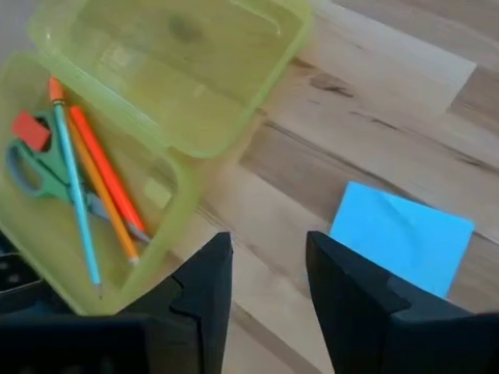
<question>Is the strip of image to the left of the light-blue notepad at [401, 238] narrower than the strip to its right?</question>
<answer>No.</answer>
<question>If a level laser beam moves upward across the image from its bottom, which of the light-blue notepad at [401, 238] or the small red eraser at [29, 131] does it cross first?</question>
<answer>The light-blue notepad.</answer>
<question>Suppose a hand passes sideways just in front of the lens, blocking the small red eraser at [29, 131] later than the light-blue notepad at [401, 238]. From which side, right or left, did it enter?</question>
<answer>Right.</answer>
<question>Pulling the small red eraser at [29, 131] toward the side edge of the photo it's closest to: right or left?</question>
<answer>Left.</answer>
